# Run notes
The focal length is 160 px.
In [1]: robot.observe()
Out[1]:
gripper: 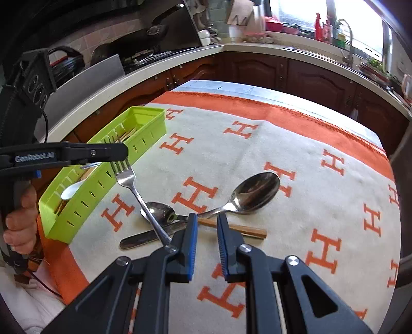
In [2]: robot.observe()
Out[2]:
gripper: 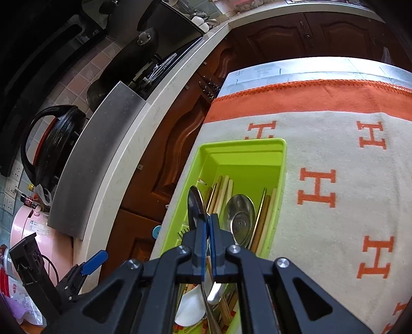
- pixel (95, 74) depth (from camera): 54cm.
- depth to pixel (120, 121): 29cm.
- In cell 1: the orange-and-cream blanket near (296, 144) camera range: 23cm.
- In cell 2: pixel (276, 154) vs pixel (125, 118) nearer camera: Pixel (276, 154).
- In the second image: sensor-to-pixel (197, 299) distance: 15cm.
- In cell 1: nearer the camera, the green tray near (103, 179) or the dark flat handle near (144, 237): The dark flat handle.
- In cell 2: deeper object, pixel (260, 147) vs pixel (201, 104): Pixel (201, 104).
